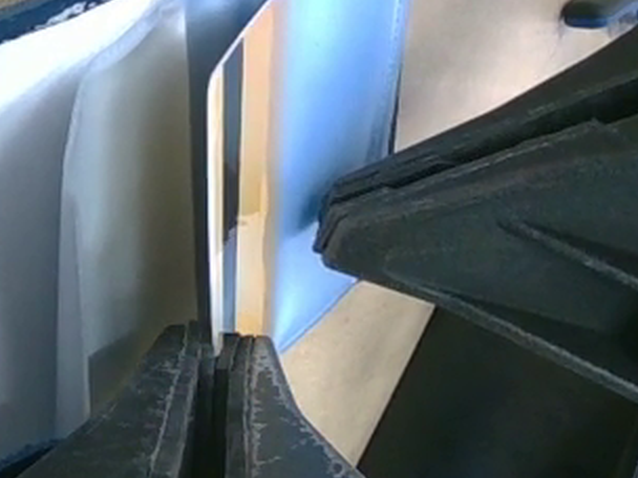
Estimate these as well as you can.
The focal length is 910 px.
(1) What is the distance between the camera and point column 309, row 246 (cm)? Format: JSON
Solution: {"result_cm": 20}
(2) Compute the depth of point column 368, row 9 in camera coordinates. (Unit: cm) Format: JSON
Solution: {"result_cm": 19}
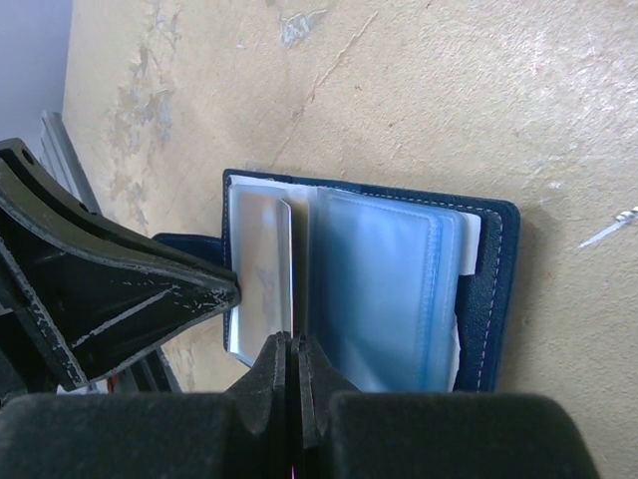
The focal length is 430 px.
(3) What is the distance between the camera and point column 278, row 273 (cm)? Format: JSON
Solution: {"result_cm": 20}
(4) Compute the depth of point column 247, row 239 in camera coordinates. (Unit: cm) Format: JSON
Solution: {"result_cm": 21}
